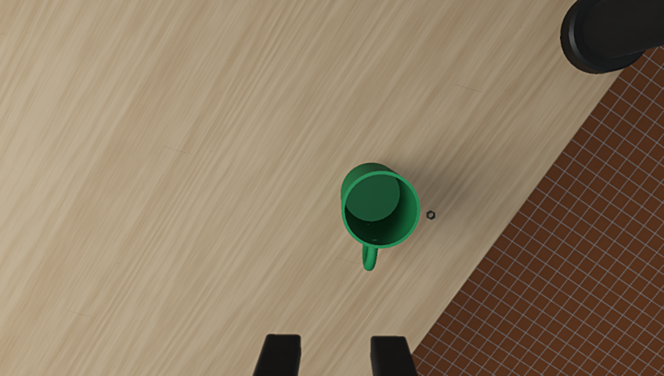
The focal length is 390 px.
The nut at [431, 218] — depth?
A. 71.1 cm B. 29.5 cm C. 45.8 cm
C
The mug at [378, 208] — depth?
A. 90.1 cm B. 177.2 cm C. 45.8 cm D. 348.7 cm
C
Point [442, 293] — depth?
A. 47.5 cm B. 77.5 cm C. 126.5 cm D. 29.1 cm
A
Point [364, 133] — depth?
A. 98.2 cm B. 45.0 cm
B
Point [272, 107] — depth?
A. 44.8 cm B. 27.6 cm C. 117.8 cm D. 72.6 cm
A
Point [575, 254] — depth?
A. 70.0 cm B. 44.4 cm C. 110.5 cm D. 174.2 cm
C
